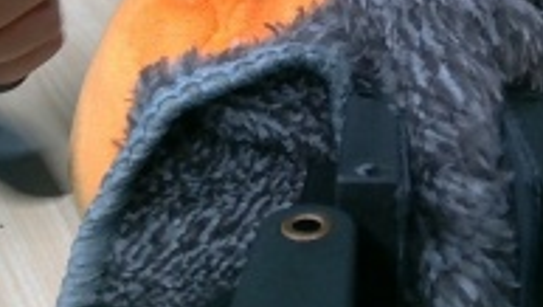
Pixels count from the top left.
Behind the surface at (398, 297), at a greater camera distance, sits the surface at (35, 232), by 20.6 cm.
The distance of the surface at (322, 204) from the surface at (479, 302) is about 2.3 cm.
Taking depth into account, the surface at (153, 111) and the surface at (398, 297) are 4.5 cm apart.
